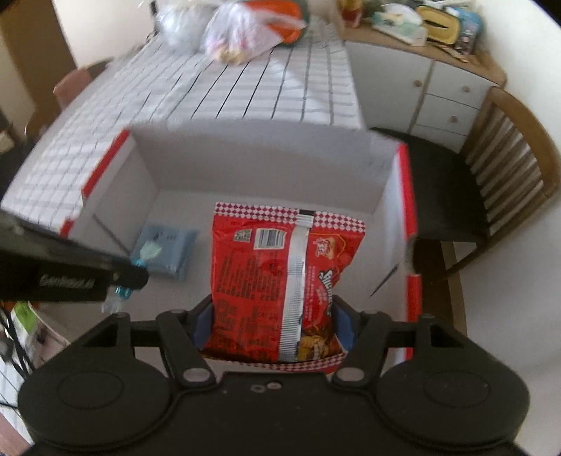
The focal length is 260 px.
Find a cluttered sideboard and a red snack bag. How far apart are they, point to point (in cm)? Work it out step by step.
Cluttered sideboard: at (417, 91), depth ≈ 65.6 cm
Red snack bag: at (279, 262), depth ≈ 13.4 cm
Gap in the image plane ≈ 67.2 cm
Depth gap = 65.6 - 13.4 = 52.2 cm
Distance = √(gap in the image plane² + depth gap²) = √(67.2² + 52.2²) = 85.1 cm
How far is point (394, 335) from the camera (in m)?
0.082
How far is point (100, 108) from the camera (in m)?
0.467
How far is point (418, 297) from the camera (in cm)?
13.4
